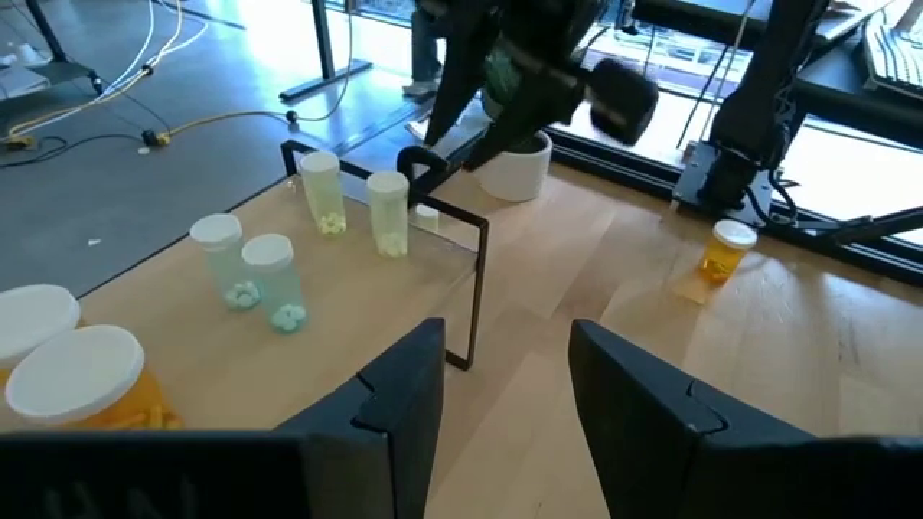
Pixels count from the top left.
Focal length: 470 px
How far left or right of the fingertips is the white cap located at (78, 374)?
Roughly 17.2 cm left.

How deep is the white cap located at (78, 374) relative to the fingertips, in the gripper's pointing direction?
Around 6.8 cm forward.

